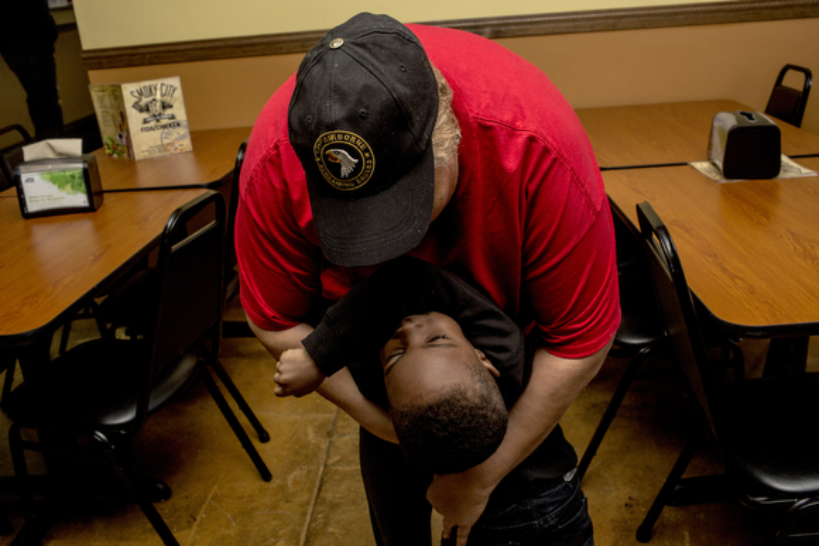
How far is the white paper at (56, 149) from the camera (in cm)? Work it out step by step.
Edge pixels: (22, 151), (82, 146)
True size ~ 21.3 cm
Size in pixels = sqrt((82 - 22)**2 + (151 - 146)**2) = 60 px
Focal length ~ 570 px
Depth = focal length * true size / size in pixels = 570 * 21.3 / 60 = 202.3 cm
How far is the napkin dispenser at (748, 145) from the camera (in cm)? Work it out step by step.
Edge pixels: (707, 146), (781, 146)
True size ~ 24.6 cm
Size in pixels = 781 - 707 = 74 px
Depth = focal length * true size / size in pixels = 570 * 24.6 / 74 = 189.5 cm
